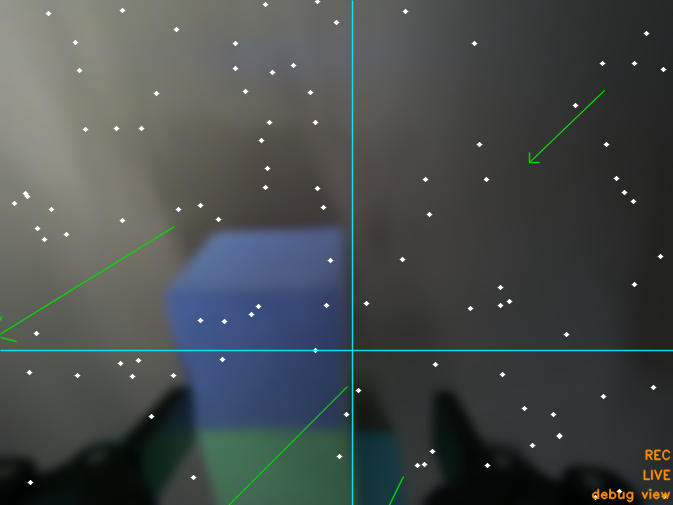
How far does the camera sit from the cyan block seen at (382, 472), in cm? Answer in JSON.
{"value_cm": 23.1}
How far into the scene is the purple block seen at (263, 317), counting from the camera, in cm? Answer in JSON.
{"value_cm": 13.6}
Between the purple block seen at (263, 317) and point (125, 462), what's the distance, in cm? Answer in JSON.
{"value_cm": 5.5}
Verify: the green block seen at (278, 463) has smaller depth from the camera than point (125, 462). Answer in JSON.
{"value": false}
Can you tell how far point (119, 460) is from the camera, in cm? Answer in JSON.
{"value_cm": 10.2}
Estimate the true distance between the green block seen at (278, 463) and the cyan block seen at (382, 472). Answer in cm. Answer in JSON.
{"value_cm": 9.2}
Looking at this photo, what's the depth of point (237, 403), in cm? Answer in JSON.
{"value_cm": 15.2}
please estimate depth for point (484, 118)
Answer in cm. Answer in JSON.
{"value_cm": 15.9}
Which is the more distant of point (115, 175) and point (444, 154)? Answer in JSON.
{"value": "point (115, 175)"}
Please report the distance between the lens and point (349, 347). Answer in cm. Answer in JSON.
{"value_cm": 21.3}
